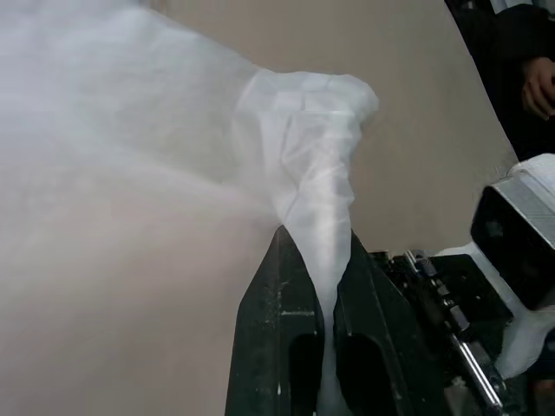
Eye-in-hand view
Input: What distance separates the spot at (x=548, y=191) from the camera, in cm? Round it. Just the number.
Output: 12
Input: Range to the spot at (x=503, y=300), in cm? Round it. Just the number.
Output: 14
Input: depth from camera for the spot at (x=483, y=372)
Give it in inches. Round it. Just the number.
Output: 4
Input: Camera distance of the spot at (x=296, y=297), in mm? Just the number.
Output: 64
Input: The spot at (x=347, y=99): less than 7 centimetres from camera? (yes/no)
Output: No.
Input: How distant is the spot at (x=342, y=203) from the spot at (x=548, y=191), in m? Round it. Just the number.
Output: 0.09
